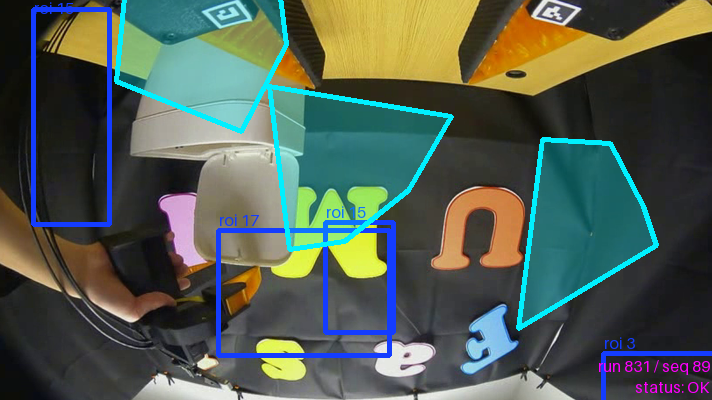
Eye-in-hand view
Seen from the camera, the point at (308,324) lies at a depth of 84.5 cm.
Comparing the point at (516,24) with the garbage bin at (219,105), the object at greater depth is the garbage bin at (219,105).
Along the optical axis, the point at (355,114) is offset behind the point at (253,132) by 45.3 cm.
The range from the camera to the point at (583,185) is 64.6 cm.
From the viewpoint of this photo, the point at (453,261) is 78.7 cm away.
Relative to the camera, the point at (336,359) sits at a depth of 85.8 cm.
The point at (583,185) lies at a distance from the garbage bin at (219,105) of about 91.8 cm.
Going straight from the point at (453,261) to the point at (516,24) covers 80.5 cm.
